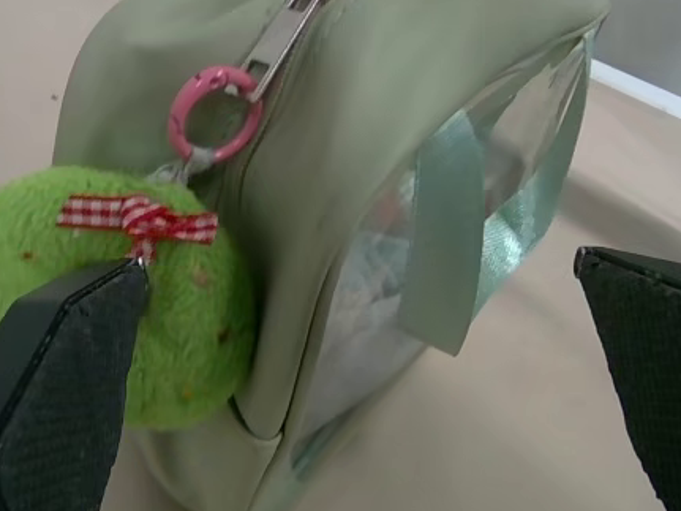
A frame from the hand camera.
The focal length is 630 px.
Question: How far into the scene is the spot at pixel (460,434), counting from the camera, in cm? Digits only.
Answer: 26.3

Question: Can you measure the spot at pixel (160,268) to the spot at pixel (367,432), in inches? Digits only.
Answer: 6.2

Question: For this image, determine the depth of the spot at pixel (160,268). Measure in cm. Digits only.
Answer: 11.6

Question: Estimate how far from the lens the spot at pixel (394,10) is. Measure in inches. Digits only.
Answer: 5.4

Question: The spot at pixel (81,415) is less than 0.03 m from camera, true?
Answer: no

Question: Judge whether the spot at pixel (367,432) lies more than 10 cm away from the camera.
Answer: yes

